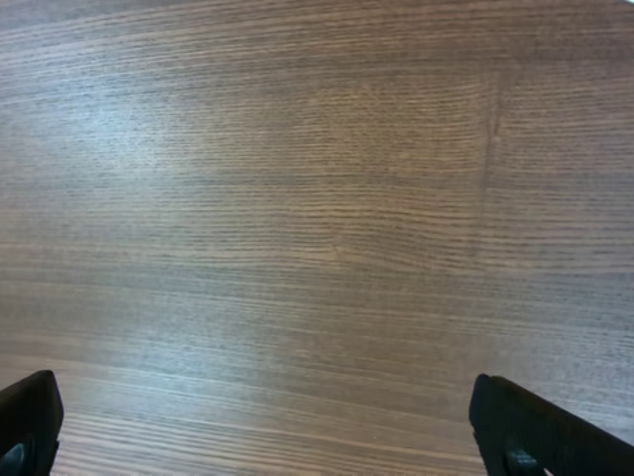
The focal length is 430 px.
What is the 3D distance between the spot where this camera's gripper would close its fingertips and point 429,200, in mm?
165

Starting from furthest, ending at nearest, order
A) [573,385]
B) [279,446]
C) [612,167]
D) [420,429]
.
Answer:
[279,446], [420,429], [573,385], [612,167]

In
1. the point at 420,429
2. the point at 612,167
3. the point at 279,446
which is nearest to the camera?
the point at 612,167

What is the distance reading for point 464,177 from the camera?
0.229m

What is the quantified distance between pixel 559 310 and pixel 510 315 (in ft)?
0.078

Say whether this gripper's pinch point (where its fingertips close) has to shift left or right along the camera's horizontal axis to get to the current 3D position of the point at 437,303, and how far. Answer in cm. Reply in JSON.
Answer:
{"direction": "right", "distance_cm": 7.7}

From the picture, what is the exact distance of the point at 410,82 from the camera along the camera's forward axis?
22.1cm

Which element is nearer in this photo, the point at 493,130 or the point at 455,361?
the point at 493,130

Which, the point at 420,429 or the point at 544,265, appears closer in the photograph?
the point at 544,265

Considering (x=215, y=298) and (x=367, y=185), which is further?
(x=215, y=298)

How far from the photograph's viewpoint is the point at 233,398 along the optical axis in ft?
0.950

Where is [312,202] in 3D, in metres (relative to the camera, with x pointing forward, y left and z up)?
(0.245, 0.003, 0.020)

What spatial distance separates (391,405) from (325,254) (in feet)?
0.342

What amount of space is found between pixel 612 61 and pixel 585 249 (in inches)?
3.48

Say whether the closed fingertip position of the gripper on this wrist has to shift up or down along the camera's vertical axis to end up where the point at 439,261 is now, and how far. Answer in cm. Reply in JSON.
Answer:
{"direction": "up", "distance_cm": 2.2}

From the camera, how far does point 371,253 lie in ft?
0.811

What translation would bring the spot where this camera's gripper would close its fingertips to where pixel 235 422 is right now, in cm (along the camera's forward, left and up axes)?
(20.0, 4.7, -9.4)

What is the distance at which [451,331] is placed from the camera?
0.251 meters

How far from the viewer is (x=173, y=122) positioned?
0.246 metres

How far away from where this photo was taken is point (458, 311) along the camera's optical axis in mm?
248

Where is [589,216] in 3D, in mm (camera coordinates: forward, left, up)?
(224, -134, 11)

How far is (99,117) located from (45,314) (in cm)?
15.6

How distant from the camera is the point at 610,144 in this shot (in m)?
0.215

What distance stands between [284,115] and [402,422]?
199mm

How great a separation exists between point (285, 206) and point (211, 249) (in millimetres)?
56

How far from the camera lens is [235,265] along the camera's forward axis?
0.263 metres

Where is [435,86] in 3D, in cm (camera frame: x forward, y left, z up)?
(21.9, -5.8, 7.5)
